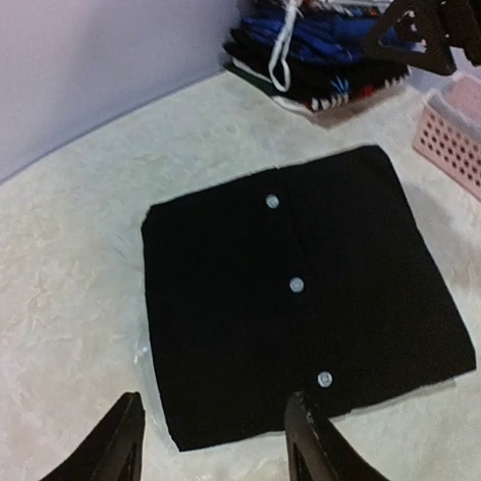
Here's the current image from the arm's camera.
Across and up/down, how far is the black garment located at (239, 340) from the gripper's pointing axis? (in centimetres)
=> 2.1 centimeters right, then 11.3 centimeters down.
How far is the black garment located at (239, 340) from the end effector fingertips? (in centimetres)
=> About 19.1 centimeters.
